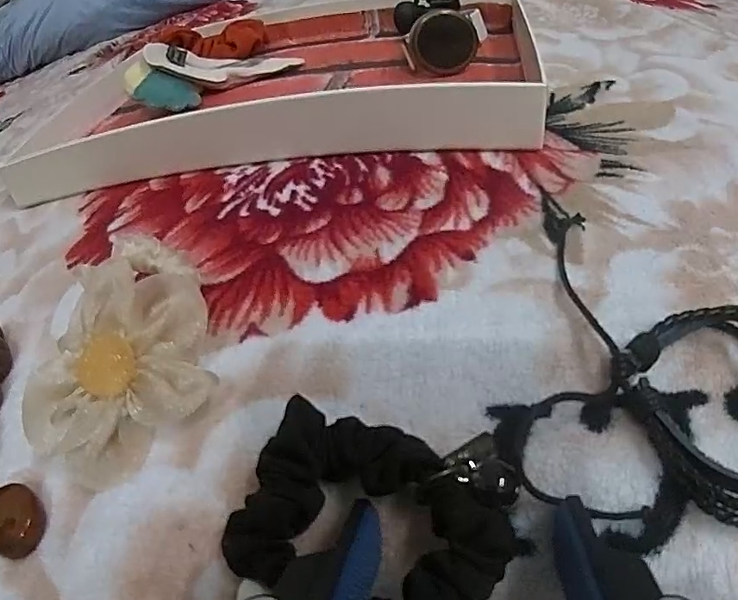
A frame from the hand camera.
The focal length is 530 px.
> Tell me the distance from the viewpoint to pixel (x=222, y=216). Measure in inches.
9.3
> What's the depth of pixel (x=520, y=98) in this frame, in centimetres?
21.6
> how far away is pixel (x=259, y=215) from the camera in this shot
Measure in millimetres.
230
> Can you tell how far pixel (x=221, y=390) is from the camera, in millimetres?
160
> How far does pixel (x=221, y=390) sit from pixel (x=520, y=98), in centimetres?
17.0
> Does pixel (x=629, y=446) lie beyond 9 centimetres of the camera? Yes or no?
yes
